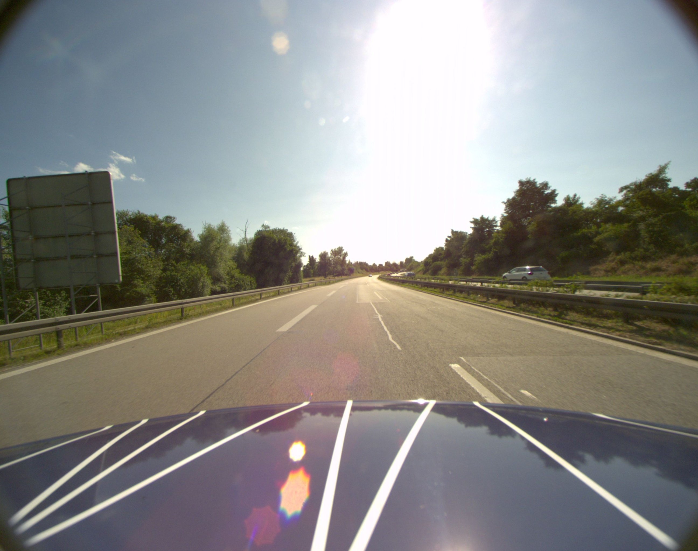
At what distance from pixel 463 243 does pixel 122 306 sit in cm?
6998

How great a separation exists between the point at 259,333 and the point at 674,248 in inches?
1282

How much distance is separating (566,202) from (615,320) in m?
45.2

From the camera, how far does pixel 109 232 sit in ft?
26.7

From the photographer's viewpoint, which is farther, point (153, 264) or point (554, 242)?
point (554, 242)

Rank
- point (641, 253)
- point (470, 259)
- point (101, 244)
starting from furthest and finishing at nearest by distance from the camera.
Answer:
1. point (470, 259)
2. point (641, 253)
3. point (101, 244)

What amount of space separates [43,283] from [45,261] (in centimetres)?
73

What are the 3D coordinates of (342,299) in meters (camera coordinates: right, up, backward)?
(-0.56, -1.43, -16.37)

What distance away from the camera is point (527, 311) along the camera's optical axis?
8822 mm

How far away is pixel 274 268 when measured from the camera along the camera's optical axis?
2023 inches

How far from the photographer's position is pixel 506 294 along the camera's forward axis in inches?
375

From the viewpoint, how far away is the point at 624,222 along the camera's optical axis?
26551mm

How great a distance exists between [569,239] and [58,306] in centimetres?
4987

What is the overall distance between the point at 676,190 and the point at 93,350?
1747 inches

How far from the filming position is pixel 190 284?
28.9 meters

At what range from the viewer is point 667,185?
28.6 metres

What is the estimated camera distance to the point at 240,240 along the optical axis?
205 feet

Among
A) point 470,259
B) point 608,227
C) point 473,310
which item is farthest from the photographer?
point 470,259

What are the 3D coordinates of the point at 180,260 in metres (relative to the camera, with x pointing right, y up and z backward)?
(-23.65, 2.44, -34.04)

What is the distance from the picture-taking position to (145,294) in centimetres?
2339

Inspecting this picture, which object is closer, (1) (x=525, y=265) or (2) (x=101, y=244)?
(2) (x=101, y=244)

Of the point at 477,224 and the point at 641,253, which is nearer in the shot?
the point at 641,253

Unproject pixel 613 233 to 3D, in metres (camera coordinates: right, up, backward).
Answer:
(26.83, 4.59, -24.98)
